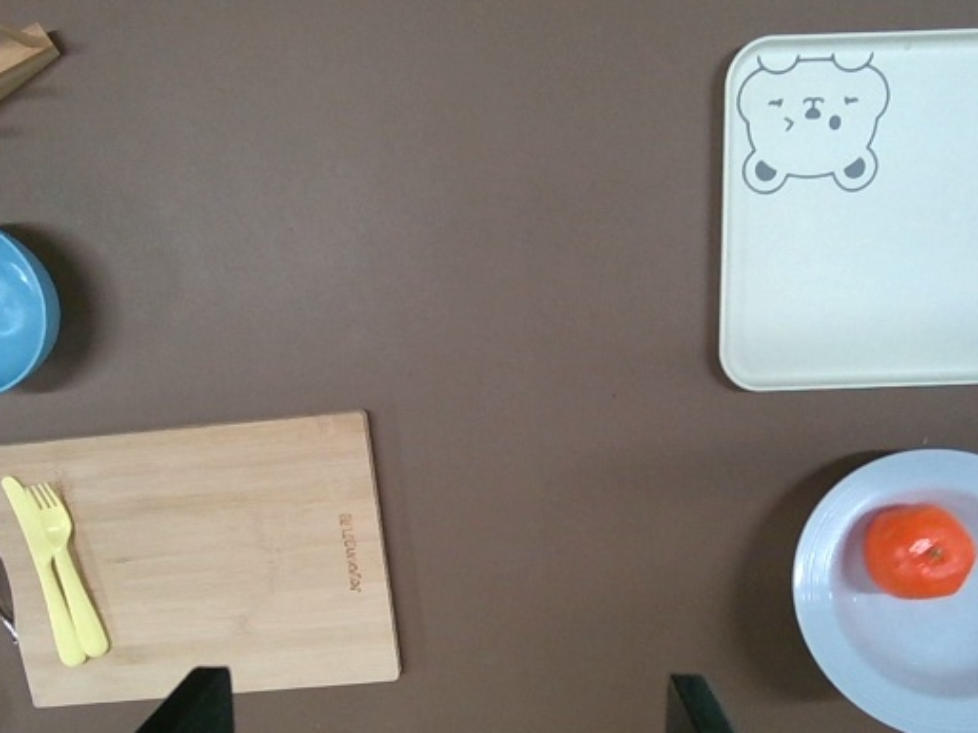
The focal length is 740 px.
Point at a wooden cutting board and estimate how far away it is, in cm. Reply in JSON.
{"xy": [227, 541], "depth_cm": 62.1}
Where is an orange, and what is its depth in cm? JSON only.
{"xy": [919, 553], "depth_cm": 58.6}
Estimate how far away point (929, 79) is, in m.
0.553
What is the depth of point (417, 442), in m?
0.616
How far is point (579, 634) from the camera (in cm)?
64.9
